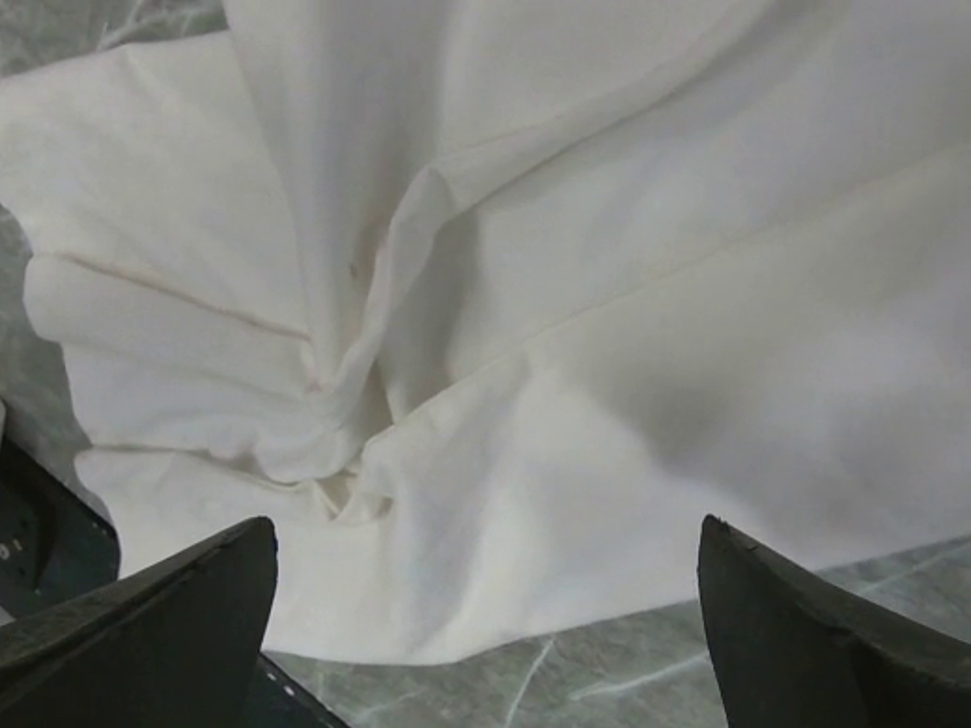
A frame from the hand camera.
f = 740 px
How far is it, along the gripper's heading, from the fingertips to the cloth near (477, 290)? Around 3.6 inches forward.
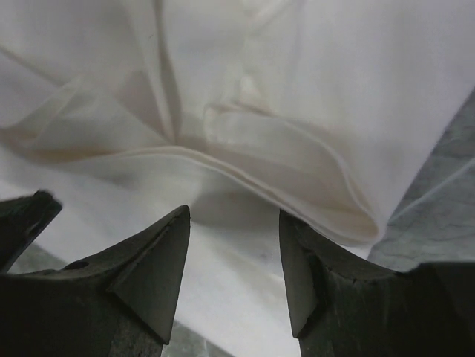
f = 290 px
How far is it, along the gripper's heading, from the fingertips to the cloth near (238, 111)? Around 1.2 inches forward.
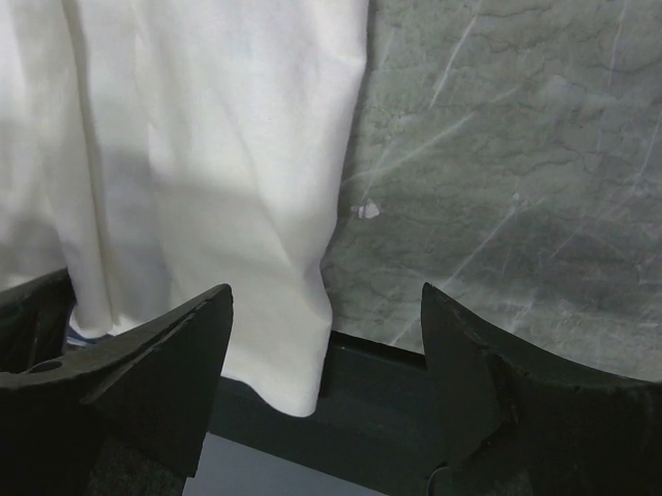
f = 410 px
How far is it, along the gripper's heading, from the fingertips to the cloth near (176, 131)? Around 3.0 inches forward.
